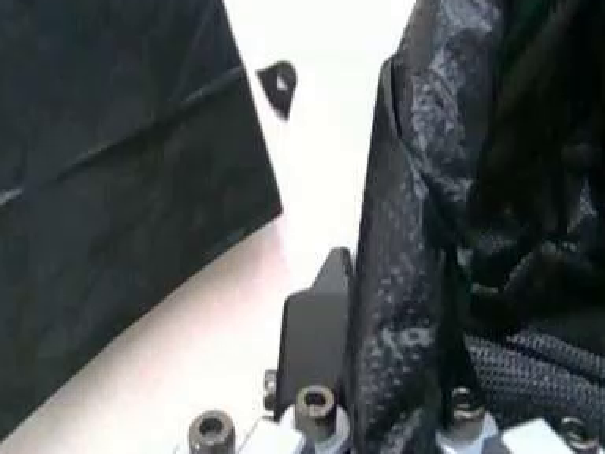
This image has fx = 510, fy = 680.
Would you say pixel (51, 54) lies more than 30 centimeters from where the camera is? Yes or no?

Yes.

